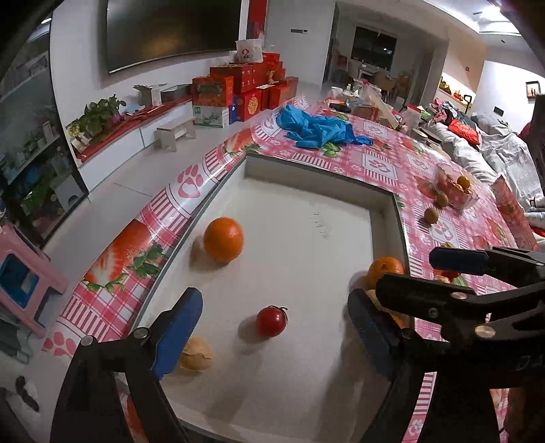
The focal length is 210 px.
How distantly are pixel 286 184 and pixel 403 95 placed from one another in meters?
5.325

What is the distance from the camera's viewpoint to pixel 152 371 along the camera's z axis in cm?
5.1

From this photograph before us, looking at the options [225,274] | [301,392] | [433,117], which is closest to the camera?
[301,392]

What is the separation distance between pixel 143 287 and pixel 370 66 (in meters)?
5.694

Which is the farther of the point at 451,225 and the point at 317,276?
the point at 451,225

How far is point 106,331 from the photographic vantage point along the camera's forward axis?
5.11 inches

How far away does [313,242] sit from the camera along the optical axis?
22.3 centimetres

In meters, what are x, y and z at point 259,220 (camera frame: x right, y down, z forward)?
(-0.017, -0.015, 0.236)

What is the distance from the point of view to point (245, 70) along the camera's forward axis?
1506 mm

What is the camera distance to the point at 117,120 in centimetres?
103.7

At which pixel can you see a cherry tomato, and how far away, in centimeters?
(271, 321), 14.5 centimeters

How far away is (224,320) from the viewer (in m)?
0.160

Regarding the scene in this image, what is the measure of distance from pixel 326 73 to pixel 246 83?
122.93 inches

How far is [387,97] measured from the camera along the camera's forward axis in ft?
11.329

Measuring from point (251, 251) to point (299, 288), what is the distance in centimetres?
6.1

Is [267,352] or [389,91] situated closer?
[267,352]

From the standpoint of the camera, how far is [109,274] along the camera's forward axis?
0.150m

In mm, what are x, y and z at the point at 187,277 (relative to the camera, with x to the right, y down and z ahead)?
(-81, 41, 181)
